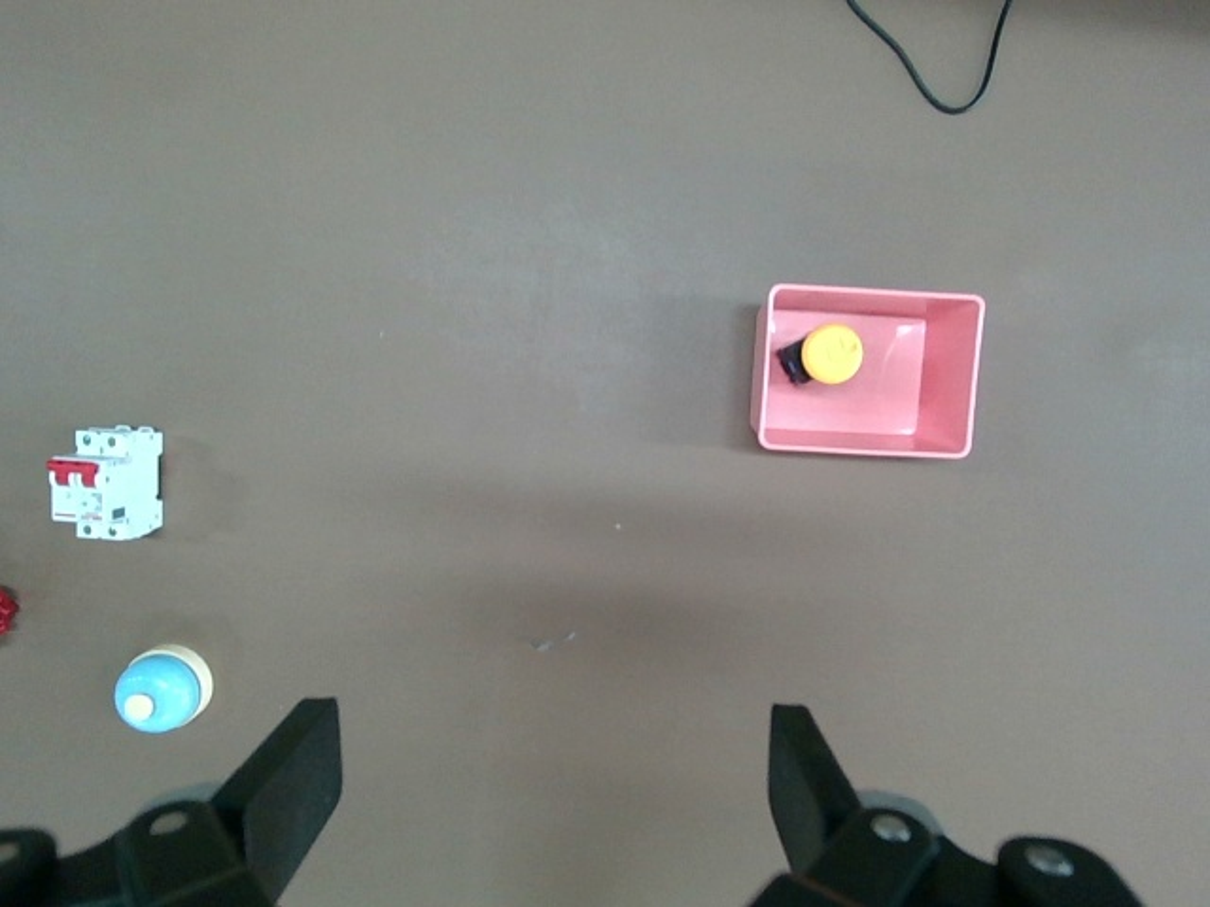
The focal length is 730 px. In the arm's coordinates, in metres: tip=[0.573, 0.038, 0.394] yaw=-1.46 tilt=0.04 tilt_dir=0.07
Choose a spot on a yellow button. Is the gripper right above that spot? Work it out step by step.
Yellow button: at (834, 350)
Where the gripper would land: (590, 494)
Error right in the image ≈ 0.161 m
Error up in the image ≈ 0.103 m
Image right, in the arm's axes = (cos(yaw), sin(yaw)) = (cos(-1.46), sin(-1.46)) = (0.111, -0.994)
Image up, in the arm's axes = (-sin(yaw), cos(yaw)) = (0.994, 0.111)
Move = error right × image right + error up × image up = 0.161 × (0.111, -0.994) + 0.103 × (0.994, 0.111) = (0.120, -0.149) m
Target = tip + move = (0.573, 0.038) + (0.120, -0.149) = (0.693, -0.111) m
Length of the move = √(0.120² + (-0.149)²) = 0.191 m
Lined up (within 0.02 m)? 0.191 ≥ 0.02, so no
